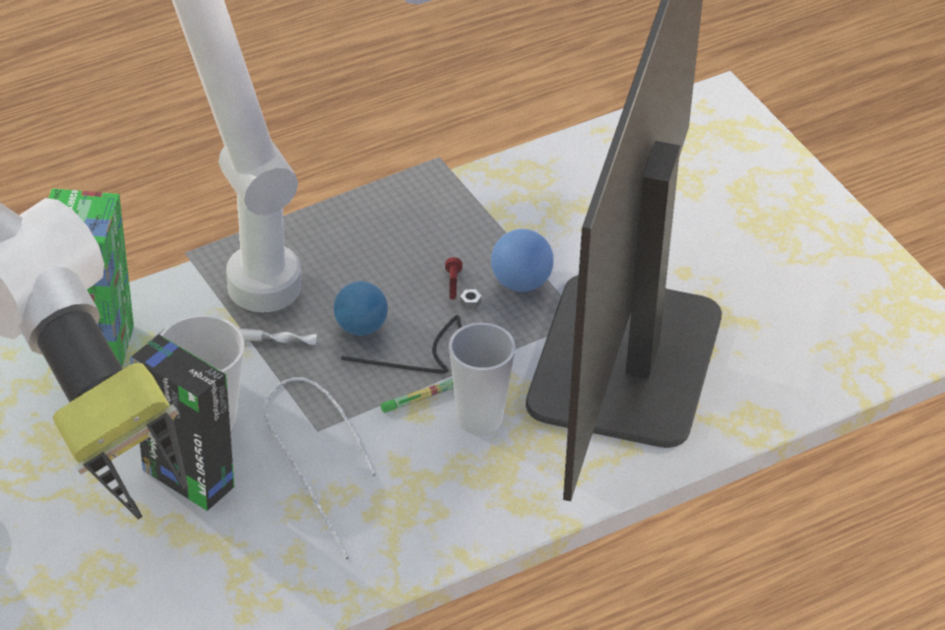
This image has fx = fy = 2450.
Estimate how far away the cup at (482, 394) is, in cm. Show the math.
True size ≈ 11.4 cm
Edges: (482, 323), (482, 434)
Size in pixels = 434 - 323 = 111 px
Distance from the camera = focal length × true size / size in pixels = 2450 × 11.4 / 111 = 251.6 cm
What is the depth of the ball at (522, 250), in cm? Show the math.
True size ≈ 6.5 cm
Edges: (522, 228), (522, 290)
Size in pixels = 290 - 228 = 62 px
Distance from the camera = focal length × true size / size in pixels = 2450 × 6.5 / 62 = 256.9 cm
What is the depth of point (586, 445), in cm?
231.7
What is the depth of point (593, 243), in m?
2.076
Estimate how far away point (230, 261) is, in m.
2.589
